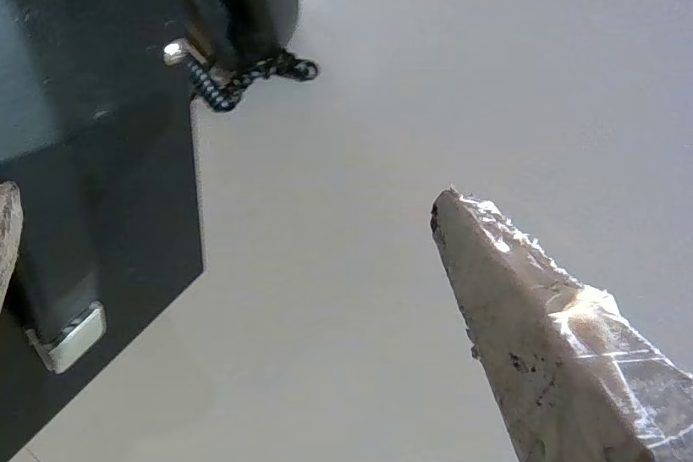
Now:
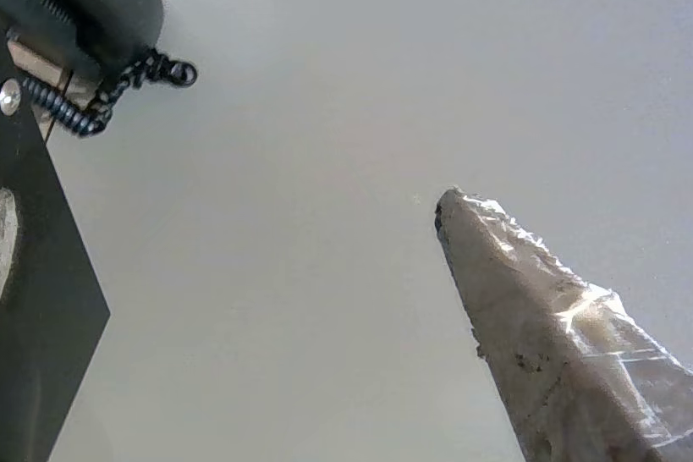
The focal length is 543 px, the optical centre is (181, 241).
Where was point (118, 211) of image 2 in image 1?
[232, 179]
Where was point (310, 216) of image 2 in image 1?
[399, 197]
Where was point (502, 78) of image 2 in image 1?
[583, 94]
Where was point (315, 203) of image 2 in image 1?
[404, 186]
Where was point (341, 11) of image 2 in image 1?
[448, 31]
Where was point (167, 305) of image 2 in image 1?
[261, 263]
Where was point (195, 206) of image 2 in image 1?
[299, 181]
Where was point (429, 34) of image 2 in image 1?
[522, 54]
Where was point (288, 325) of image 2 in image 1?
[366, 292]
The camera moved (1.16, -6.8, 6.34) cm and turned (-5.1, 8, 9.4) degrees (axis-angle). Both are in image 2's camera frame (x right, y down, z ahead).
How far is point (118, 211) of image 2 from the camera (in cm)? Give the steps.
Same point in image 1: (232, 179)
Lens distortion: small
Without the rotation = (232, 179) rotated by (5.1, -8, -9.4) degrees = (142, 128)
Shift in y = 128 - 211 = -83 px
Pixels from centre = 128 - 241 = -113 px
Depth = (focal length * move down - pixels from centre * move ahead) / shift = (543 * (-6.8) - (-113) * 6.34) / (-83) = (-3692.4 - (-716.42)) / (-83) = -2975.98 / (-83) = 35.9 cm
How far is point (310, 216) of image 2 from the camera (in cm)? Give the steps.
Same point in image 1: (399, 197)
Lens distortion: small
Without the rotation = (399, 197) rotated by (5.1, -8, -9.4) degrees = (304, 123)
Shift in y = 123 - 216 = -93 px
Pixels from centre = 123 - 241 = -118 px
Depth = (focal length * move down - pixels from centre * move ahead) / shift = (543 * (-6.8) - (-118) * 6.34) / (-93) = (-3692.4 - (-748.12)) / (-93) = -2944.28 / (-93) = 31.7 cm
